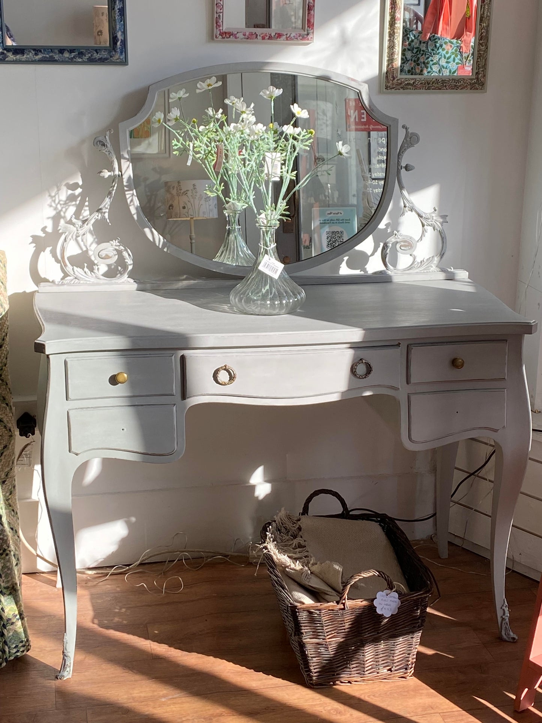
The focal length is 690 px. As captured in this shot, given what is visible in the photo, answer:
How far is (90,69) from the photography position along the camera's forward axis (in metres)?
1.85

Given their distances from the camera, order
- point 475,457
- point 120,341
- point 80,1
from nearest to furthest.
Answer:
point 120,341
point 80,1
point 475,457

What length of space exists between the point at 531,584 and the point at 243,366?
3.86ft

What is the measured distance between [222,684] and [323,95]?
1.57 m

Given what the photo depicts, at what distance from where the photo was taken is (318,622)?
1.60 meters

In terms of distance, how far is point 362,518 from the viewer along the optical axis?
2.06 metres

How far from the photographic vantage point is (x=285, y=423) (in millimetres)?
2176

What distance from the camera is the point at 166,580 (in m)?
2.09

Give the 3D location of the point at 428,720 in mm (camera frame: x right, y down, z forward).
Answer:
(352, 805, 1557)

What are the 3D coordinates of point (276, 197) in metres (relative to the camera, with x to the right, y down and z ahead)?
(0.01, -0.47, 1.98)

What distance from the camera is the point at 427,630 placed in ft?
6.15

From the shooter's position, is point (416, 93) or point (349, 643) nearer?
point (349, 643)

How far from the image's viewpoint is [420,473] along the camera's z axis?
2285 mm

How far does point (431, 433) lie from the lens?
1657 mm

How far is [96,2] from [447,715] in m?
1.96

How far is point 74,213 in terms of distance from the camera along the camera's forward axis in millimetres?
1948

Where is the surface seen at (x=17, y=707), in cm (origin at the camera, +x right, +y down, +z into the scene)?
(-58, 79, 158)

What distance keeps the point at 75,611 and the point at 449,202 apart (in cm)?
155

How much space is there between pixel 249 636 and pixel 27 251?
1.22 meters

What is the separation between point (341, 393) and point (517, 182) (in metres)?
1.02

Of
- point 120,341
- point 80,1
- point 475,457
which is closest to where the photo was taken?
point 120,341

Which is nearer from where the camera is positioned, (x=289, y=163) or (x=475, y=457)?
(x=289, y=163)

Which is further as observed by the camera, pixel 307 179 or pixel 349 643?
pixel 307 179
